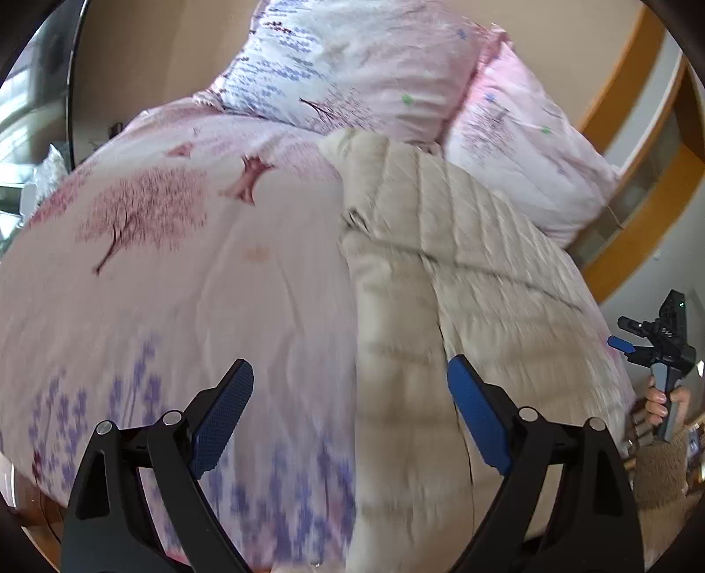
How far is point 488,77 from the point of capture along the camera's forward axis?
0.368 m

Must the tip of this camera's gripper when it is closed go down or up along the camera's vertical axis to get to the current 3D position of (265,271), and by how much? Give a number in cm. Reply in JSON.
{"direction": "up", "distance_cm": 4.6}

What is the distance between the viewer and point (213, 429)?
2.74 inches

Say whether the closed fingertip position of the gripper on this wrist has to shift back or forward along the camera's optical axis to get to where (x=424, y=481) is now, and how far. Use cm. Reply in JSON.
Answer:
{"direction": "back", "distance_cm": 2.2}

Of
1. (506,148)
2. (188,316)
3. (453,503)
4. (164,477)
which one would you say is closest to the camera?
(164,477)

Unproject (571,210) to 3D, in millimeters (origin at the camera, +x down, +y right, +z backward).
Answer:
(-195, 561, -499)

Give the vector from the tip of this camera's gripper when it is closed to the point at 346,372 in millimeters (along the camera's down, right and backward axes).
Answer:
(18, -2, -31)

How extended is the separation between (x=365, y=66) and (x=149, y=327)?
0.457 meters

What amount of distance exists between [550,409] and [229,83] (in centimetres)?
61.2

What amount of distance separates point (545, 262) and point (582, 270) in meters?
1.800

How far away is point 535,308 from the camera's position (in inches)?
10.52

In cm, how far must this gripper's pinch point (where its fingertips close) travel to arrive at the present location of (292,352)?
4.2

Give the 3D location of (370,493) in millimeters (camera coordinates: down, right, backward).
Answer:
(102, 10, -105)

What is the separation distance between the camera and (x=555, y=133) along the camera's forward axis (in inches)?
14.47

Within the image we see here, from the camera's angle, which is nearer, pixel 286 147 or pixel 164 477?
pixel 164 477

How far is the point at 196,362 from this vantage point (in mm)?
125

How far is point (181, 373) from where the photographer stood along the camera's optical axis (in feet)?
0.384

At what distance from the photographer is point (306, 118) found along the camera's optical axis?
37.6 cm

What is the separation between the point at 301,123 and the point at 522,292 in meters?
0.414

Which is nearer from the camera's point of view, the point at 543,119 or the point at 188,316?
the point at 188,316

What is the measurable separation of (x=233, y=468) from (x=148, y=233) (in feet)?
0.551

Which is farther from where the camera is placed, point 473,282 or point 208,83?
point 208,83

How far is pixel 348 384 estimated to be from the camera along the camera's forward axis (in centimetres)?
15.6

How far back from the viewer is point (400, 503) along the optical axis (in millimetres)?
98

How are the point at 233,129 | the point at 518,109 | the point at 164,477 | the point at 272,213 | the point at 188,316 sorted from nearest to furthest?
the point at 164,477 < the point at 188,316 < the point at 272,213 < the point at 233,129 < the point at 518,109

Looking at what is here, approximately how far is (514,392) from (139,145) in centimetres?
46.1

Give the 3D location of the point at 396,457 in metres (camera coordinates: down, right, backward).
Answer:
(0.086, 0.023, -0.116)
